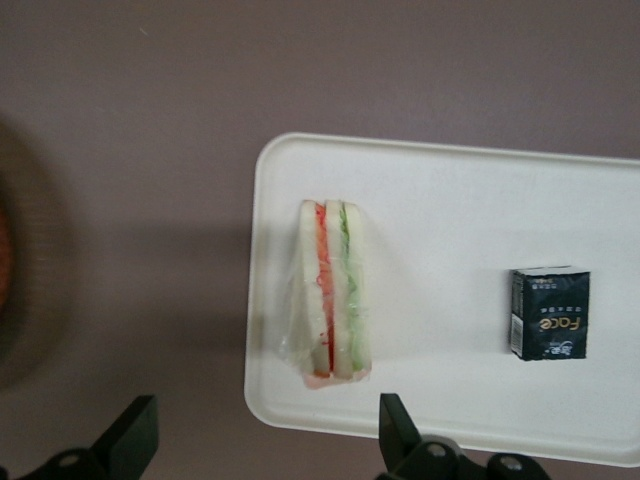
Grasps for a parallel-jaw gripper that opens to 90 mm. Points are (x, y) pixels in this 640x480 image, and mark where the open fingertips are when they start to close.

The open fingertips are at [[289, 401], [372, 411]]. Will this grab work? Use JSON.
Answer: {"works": false, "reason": "misses"}

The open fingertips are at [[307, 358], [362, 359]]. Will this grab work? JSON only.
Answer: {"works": false, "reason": "too_narrow"}

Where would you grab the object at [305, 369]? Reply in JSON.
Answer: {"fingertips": [[285, 356], [384, 322]]}

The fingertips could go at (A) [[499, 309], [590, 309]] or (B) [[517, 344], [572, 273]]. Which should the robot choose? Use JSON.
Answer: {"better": "A", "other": "too_narrow"}

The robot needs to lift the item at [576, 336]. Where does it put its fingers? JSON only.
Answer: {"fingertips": [[498, 300], [591, 324]]}

